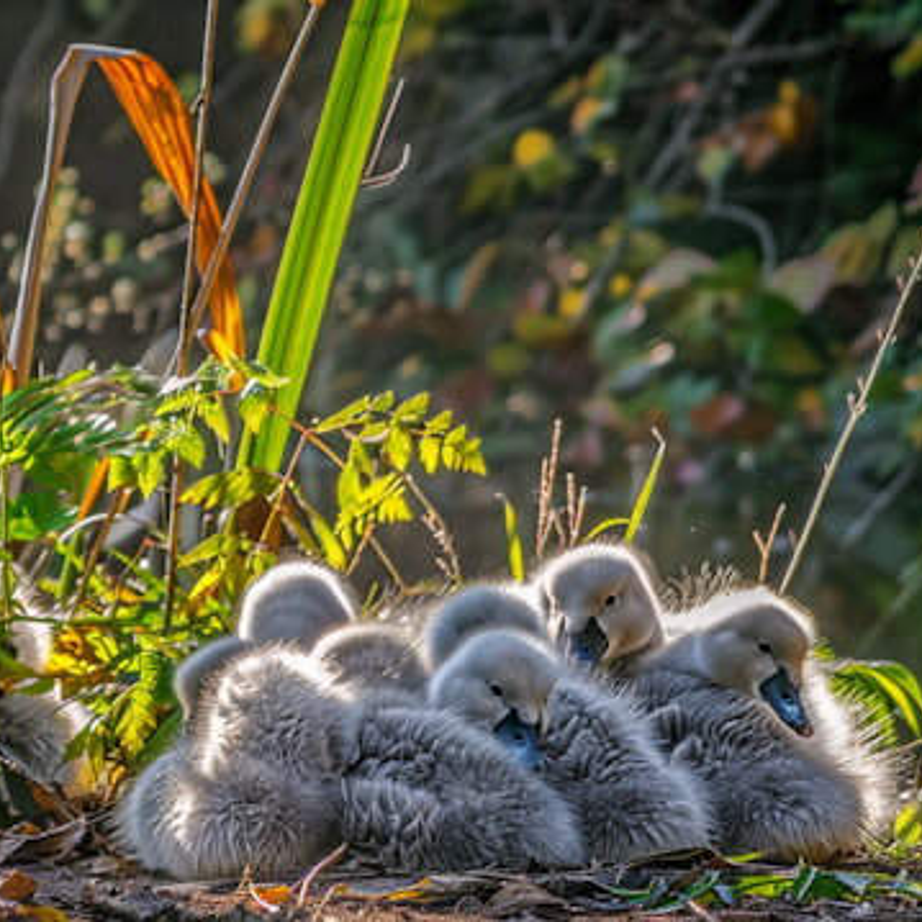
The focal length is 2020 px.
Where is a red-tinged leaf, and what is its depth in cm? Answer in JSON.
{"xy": [175, 168], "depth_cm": 116.2}
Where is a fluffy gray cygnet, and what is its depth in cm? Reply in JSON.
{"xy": [576, 743], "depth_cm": 98.3}
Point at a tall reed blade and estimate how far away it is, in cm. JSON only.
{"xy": [165, 157], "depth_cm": 115.8}
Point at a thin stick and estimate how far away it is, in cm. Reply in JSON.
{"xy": [861, 401], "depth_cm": 117.6}
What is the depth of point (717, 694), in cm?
104.1
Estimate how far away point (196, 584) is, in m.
1.124
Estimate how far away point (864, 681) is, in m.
1.161
